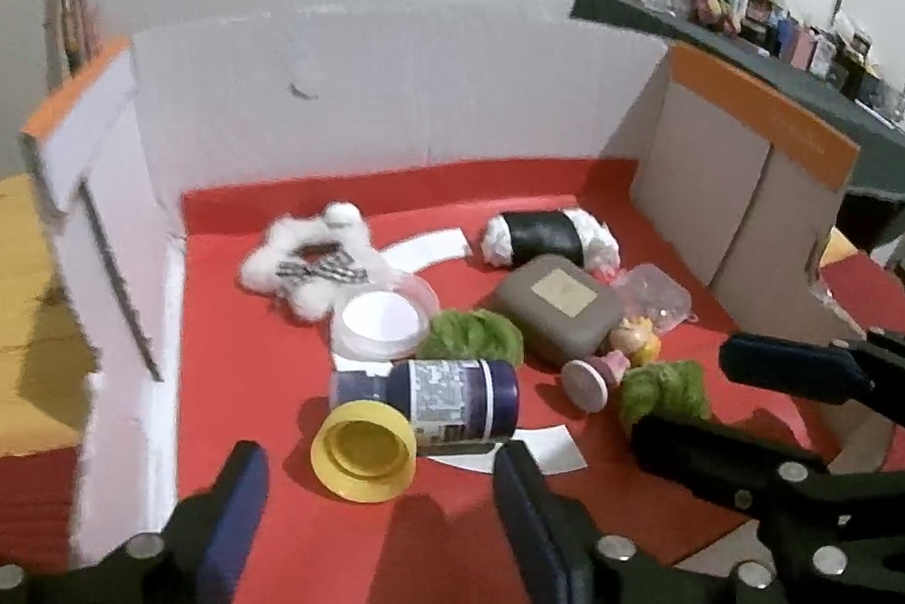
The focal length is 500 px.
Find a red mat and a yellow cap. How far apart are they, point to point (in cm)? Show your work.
Red mat: pixel (298, 574), depth ≈ 13.0 cm
Yellow cap: pixel (365, 449), depth ≈ 14.8 cm
Gap in the image plane ≈ 3.9 cm
Depth gap = 14.8 − 13.0 = 1.8 cm
Total distance = √(gap in the image plane² + depth gap²) = √(3.9² + 1.8²) = 4.3 cm
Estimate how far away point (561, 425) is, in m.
0.170
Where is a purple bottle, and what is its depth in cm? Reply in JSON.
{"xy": [436, 403], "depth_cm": 14.8}
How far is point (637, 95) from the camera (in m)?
0.234
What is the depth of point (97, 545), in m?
0.094
